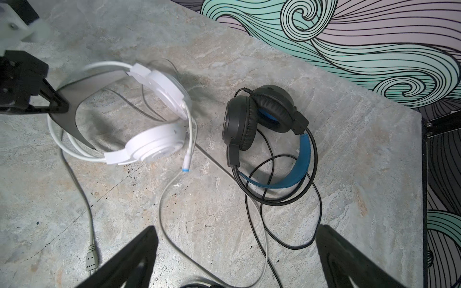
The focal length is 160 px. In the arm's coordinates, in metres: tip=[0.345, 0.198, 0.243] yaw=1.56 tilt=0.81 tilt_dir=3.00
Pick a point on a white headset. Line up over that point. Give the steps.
White headset: pixel (159, 141)
Where the gripper would land: (219, 211)
Gap right in the image: about -0.097 m
Gap up in the image: about 0.099 m
Image right, in the arm's axes = (cos(yaw), sin(yaw)) = (cos(1.56), sin(1.56)) = (0.011, 1.000)
Image up, in the arm's axes = (-sin(yaw), cos(yaw)) = (-1.000, 0.011)
Move = gap right * image right + gap up * image up = -0.097 * (0.011, 1.000) + 0.099 * (-1.000, 0.011) = (-0.100, -0.096) m
New position = tip + move = (0.345, 0.198) + (-0.100, -0.096) = (0.245, 0.102) m
Distance to move = sqrt((-0.100)^2 + (-0.096)^2) = 0.139 m
Already lined up (within 0.02 m)? 0.139 >= 0.02, so no
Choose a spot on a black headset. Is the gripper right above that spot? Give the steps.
Black headset: pixel (268, 108)
Where the gripper would land: (219, 211)
Gap right in the image: about 0.081 m
Gap up in the image: about 0.169 m
Image right, in the arm's axes = (cos(yaw), sin(yaw)) = (cos(1.56), sin(1.56)) = (0.011, 1.000)
Image up, in the arm's axes = (-sin(yaw), cos(yaw)) = (-1.000, 0.011)
Move = gap right * image right + gap up * image up = 0.081 * (0.011, 1.000) + 0.169 * (-1.000, 0.011) = (-0.168, 0.083) m
New position = tip + move = (0.345, 0.198) + (-0.168, 0.083) = (0.177, 0.281) m
Distance to move = sqrt((-0.168)^2 + 0.083^2) = 0.187 m
Lined up (within 0.02 m)? 0.187 >= 0.02, so no
